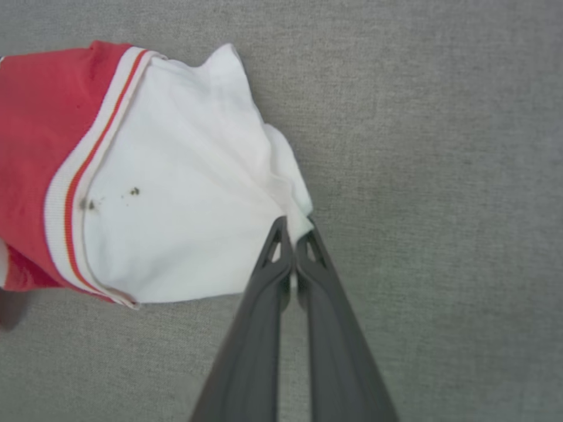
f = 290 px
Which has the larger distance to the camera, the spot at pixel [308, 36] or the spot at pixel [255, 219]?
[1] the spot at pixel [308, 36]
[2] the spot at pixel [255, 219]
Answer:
1
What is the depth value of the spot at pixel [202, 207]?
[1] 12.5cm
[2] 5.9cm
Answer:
1
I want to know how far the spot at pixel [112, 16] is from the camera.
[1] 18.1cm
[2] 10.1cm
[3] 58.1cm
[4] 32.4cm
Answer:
1
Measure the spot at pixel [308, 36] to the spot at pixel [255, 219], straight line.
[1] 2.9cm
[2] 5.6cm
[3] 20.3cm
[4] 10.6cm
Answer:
4
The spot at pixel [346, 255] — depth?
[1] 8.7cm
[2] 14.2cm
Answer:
2
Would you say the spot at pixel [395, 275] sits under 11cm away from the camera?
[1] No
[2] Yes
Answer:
1
